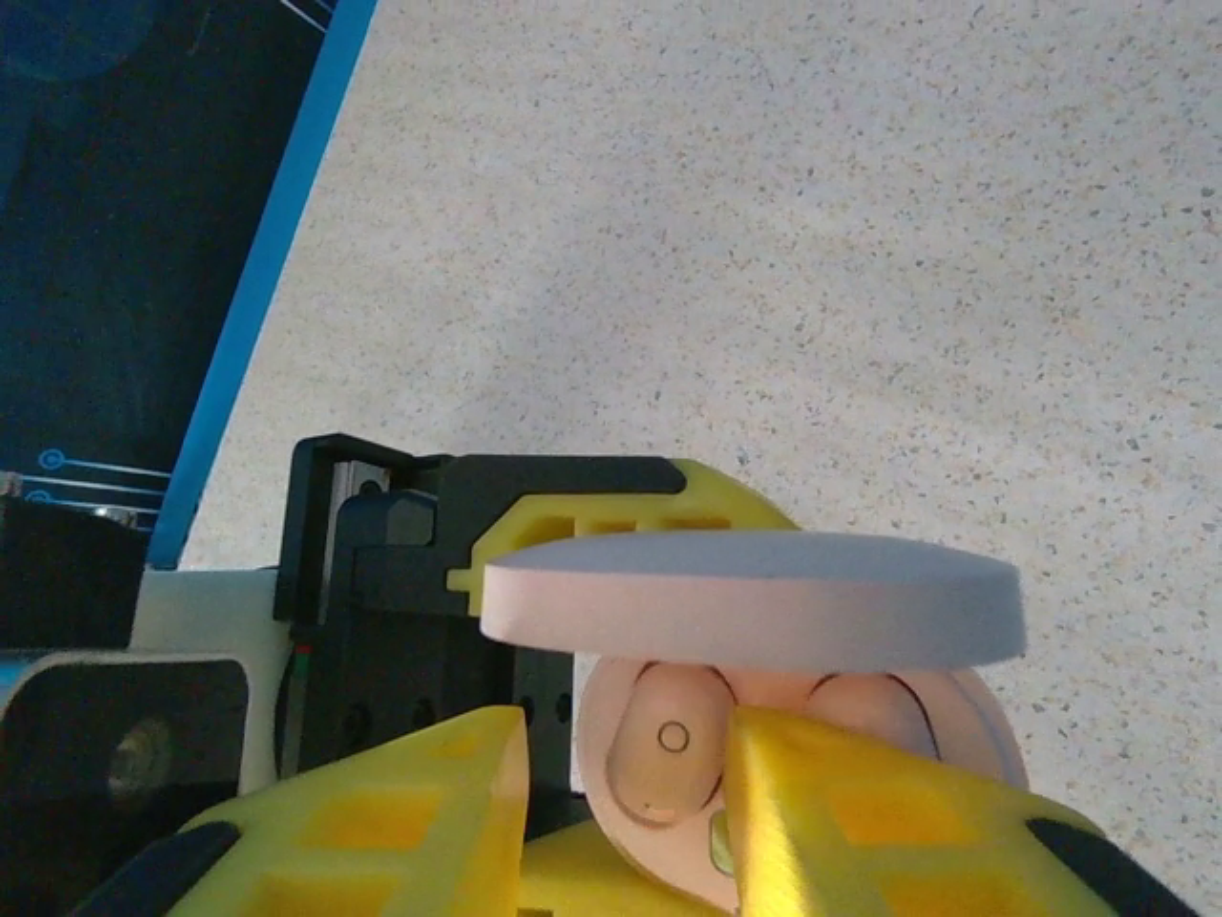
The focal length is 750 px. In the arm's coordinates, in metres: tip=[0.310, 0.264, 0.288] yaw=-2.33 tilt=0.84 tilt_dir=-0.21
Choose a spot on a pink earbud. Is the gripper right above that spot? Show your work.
Pink earbud: at (671, 736)
Spot straight below the gripper: (637, 740)
Gap right in the picture: about 0.004 m
Gap up in the picture: about 0.001 m
Picture right, in the arm's axes = (cos(yaw), sin(yaw)) = (cos(-2.33), sin(-2.33)) = (-0.688, -0.725)
Picture up, in the arm's axes = (-sin(yaw), cos(yaw)) = (0.725, -0.688)
Move = gap right * picture right + gap up * picture up = 0.004 * (-0.688, -0.725) + 0.001 * (0.725, -0.688) = (-0.002, -0.004) m
Target = tip + move = (0.310, 0.264) + (-0.002, -0.004) = (0.308, 0.260) m
Distance to move = sqrt((-0.002)^2 + (-0.004)^2) = 0.004 m
Lined up (within 0.02 m)? 0.004 < 0.02, so yes
